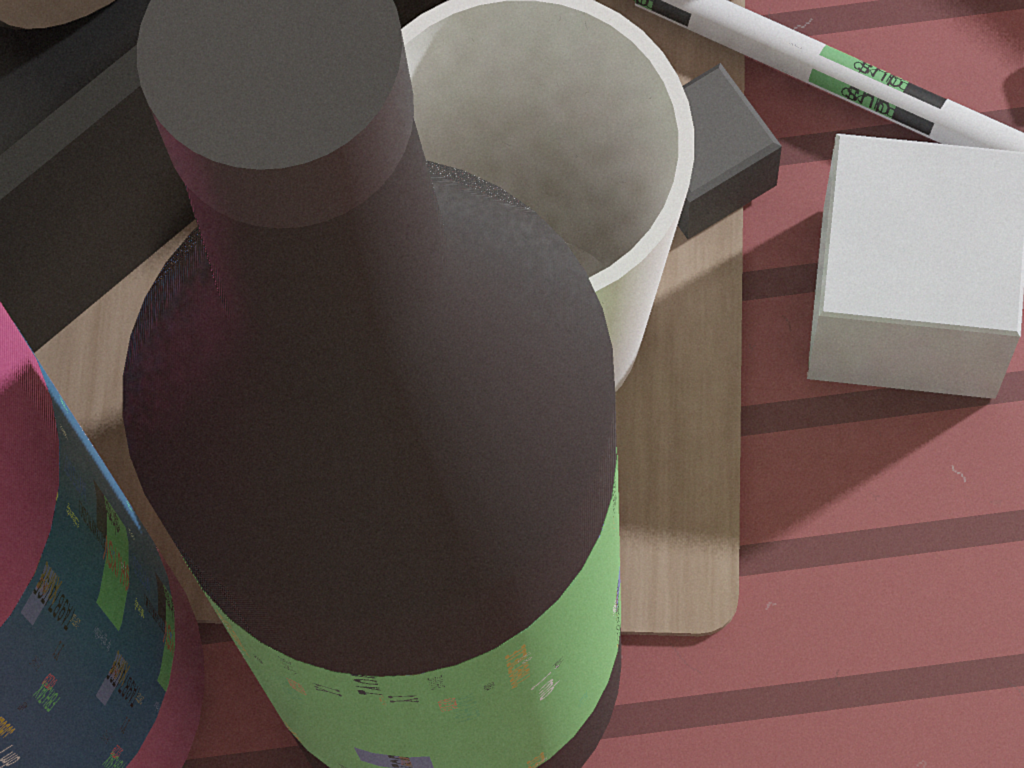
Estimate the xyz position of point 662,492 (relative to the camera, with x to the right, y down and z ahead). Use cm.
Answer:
(3.4, 2.4, 59.1)

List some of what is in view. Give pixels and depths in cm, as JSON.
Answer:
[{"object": "block", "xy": [919, 267], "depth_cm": 56.3}, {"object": "cube", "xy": [725, 152], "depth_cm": 59.0}]

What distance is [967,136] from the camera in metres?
0.606

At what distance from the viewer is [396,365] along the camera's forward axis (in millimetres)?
354

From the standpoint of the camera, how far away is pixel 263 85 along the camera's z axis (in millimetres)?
295

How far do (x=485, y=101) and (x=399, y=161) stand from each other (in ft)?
0.788

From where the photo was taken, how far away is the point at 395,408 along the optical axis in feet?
1.180

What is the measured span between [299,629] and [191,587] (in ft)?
0.621

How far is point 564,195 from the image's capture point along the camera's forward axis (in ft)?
1.927

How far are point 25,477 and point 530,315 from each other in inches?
3.53

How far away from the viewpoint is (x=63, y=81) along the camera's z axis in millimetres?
631

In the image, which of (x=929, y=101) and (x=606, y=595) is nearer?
(x=606, y=595)

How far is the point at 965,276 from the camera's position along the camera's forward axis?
22.13 inches

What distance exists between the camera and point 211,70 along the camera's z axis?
29.6 cm

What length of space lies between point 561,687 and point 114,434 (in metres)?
0.159

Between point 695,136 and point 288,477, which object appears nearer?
point 288,477

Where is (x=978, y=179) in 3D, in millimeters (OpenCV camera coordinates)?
(101, -44, 569)
